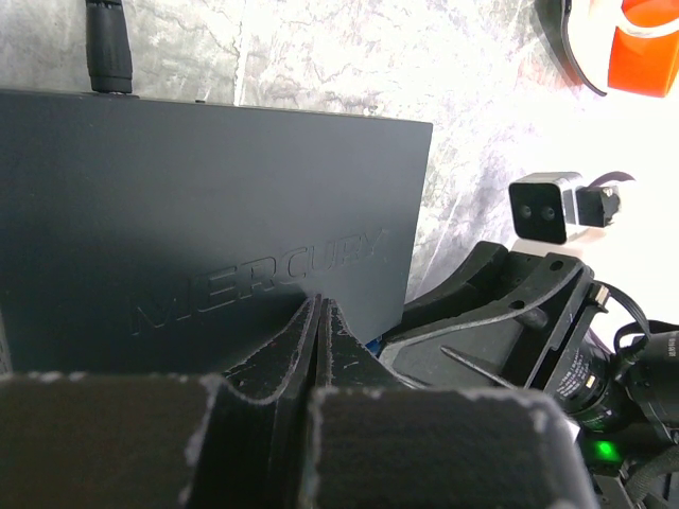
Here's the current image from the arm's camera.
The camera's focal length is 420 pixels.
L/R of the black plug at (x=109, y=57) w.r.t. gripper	left
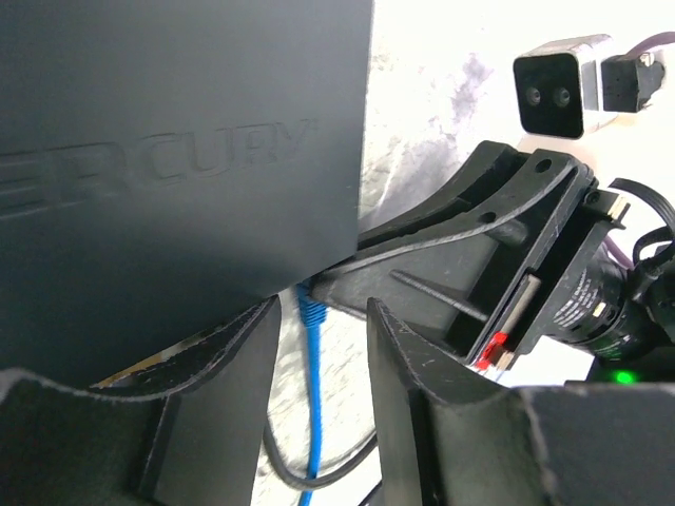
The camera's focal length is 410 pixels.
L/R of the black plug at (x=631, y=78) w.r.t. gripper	right
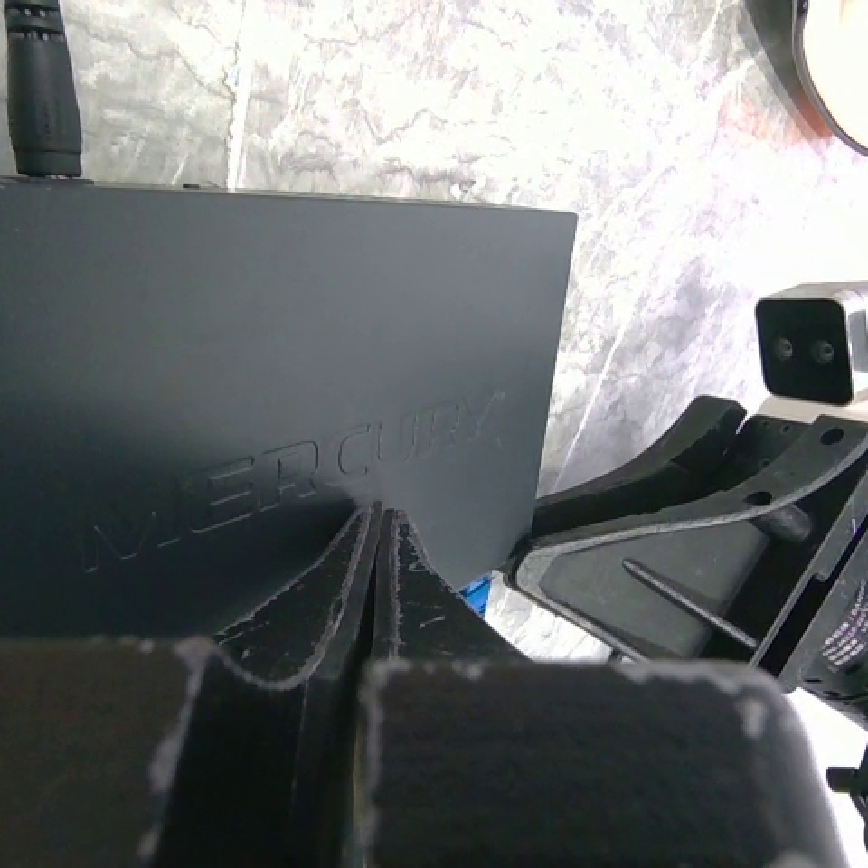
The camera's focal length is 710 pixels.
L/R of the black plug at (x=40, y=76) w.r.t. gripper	left
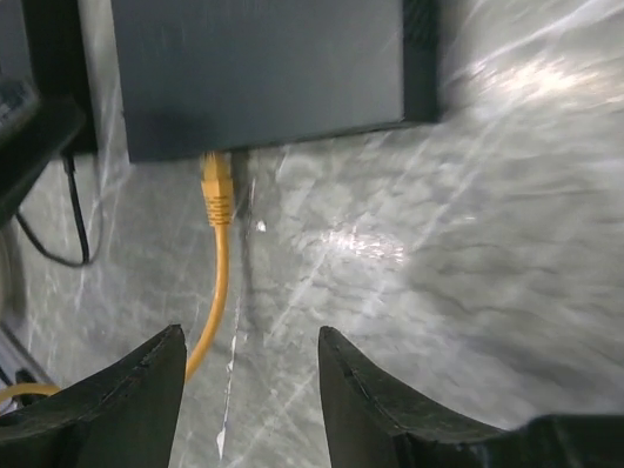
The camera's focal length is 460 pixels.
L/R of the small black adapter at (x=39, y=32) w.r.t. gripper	left
